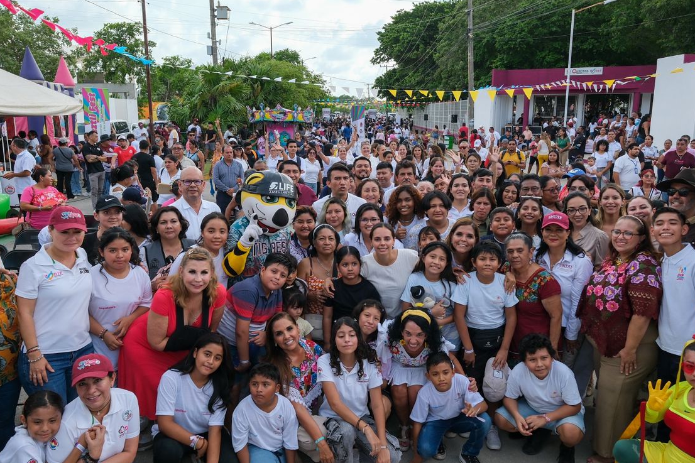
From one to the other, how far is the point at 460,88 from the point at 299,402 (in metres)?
37.2

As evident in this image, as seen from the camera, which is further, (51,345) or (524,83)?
(524,83)

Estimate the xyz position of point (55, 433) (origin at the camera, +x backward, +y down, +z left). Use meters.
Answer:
(-2.82, 1.02, 1.48)

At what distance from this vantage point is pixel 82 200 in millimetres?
14124

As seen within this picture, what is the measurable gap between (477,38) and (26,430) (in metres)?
37.3

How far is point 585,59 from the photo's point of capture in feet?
115

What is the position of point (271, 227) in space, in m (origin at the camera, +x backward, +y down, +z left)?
(-4.30, -0.03, 0.58)

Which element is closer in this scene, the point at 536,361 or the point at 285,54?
the point at 536,361

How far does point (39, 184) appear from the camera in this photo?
6.64 metres

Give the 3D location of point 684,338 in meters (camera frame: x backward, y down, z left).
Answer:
(-3.33, 0.64, -2.01)

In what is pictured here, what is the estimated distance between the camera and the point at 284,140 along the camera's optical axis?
73.3ft

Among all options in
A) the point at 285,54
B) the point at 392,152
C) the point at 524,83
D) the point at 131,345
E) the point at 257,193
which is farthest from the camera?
the point at 285,54

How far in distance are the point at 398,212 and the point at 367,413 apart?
6.94ft

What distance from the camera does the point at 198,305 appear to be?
355cm

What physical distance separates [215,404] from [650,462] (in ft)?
8.43

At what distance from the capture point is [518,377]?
379 cm

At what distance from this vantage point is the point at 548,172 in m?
8.85

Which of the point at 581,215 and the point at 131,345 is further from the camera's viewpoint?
the point at 581,215

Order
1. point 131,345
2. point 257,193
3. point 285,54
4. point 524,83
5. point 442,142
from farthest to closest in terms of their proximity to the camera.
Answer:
point 285,54, point 524,83, point 442,142, point 257,193, point 131,345

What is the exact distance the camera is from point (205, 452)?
344 cm

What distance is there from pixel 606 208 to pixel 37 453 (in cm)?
446

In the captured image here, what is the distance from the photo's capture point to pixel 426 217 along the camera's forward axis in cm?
528

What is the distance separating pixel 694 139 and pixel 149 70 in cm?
1740
